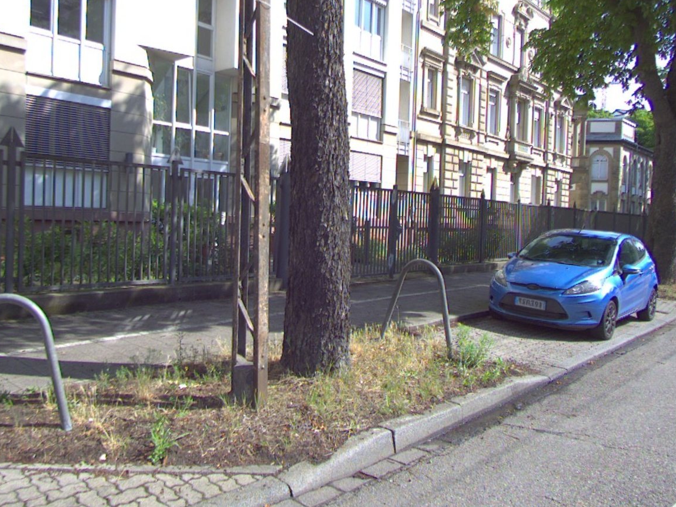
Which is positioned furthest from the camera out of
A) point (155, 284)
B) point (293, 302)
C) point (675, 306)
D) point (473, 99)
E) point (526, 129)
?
point (526, 129)

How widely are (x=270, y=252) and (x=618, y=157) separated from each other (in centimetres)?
5046

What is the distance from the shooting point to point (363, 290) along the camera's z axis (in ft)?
35.7

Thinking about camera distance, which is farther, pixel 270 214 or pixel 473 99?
pixel 473 99

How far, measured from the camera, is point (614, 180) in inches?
1935

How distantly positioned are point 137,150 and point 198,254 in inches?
139

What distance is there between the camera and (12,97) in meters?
11.9

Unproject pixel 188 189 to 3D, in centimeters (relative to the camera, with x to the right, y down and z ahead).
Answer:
(-434, -178, 1646)

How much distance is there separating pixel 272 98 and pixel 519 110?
30.7 meters

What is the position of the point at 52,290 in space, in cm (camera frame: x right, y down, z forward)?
(-375, 48, 728)

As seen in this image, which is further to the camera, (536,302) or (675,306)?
(675,306)

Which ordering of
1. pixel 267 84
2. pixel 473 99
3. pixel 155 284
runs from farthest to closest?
pixel 473 99, pixel 155 284, pixel 267 84

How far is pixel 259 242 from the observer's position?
409 cm

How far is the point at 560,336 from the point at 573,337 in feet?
0.55

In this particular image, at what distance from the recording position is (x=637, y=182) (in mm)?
52762

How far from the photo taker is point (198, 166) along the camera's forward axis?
1680 centimetres

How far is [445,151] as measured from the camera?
26.9 m

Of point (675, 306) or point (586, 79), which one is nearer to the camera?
point (675, 306)

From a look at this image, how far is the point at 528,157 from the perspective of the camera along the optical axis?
109 ft

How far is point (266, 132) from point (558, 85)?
597 inches

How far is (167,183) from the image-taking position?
8.50 metres

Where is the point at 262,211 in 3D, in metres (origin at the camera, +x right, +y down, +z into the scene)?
(-0.54, -0.29, 4.09)

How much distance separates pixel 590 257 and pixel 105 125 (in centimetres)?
1094
